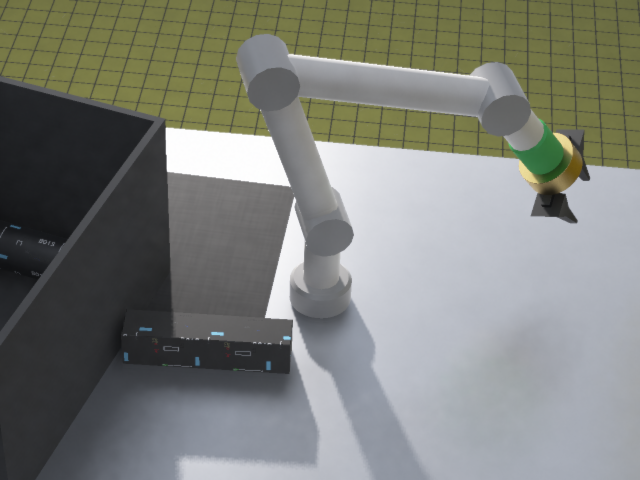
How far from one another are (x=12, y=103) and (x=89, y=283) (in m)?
0.26

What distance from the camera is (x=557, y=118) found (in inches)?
141.22

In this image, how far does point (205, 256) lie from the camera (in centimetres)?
189.5

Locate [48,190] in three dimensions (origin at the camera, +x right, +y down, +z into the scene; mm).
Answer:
(-307, -56, 1849)

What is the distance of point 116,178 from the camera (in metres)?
1.65

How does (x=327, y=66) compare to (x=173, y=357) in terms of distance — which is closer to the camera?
(x=327, y=66)

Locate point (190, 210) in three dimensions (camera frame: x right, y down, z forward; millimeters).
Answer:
(-155, -35, 1955)

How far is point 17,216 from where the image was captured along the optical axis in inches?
74.61

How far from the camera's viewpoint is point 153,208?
1.76 m

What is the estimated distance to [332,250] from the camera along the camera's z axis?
1763mm

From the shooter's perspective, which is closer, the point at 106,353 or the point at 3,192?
the point at 106,353

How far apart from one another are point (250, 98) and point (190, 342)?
29.0cm

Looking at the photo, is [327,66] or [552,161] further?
[552,161]

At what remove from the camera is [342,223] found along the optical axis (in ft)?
5.71

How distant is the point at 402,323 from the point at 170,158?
0.40m

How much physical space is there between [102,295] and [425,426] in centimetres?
36.3

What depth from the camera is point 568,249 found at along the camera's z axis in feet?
6.32
